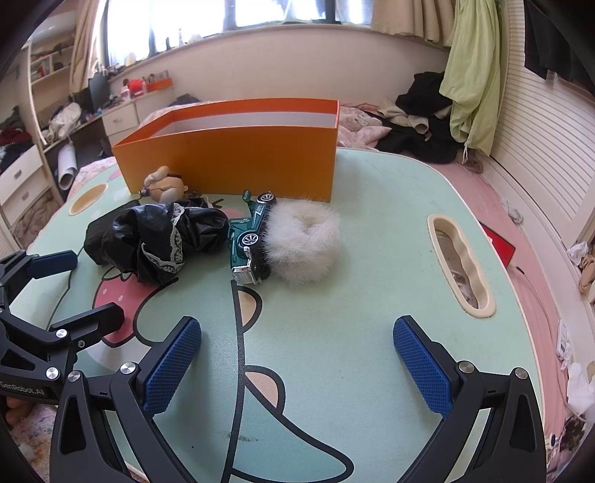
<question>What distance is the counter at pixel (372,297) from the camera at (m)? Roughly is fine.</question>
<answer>0.13 metres</answer>
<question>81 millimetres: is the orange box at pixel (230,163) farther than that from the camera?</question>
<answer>yes</answer>
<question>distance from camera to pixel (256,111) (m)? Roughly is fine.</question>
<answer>0.25 metres</answer>
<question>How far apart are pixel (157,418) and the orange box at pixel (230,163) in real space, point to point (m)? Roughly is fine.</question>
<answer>0.20 metres</answer>
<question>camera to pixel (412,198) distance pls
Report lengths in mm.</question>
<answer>203 millimetres</answer>
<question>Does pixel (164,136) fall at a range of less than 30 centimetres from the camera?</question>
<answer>yes</answer>
